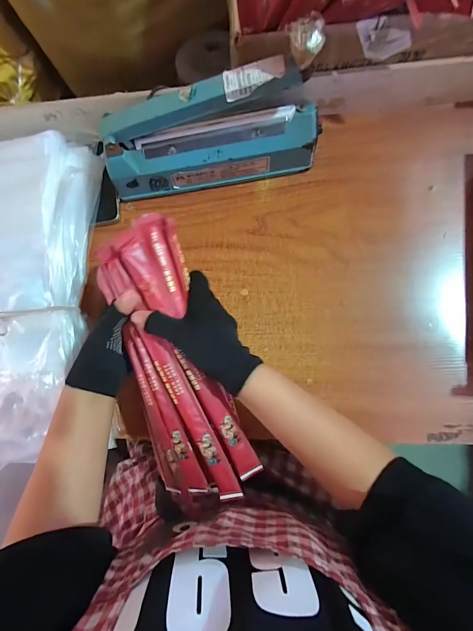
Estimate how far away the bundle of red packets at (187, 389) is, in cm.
36.4
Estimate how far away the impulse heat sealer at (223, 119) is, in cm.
43.0
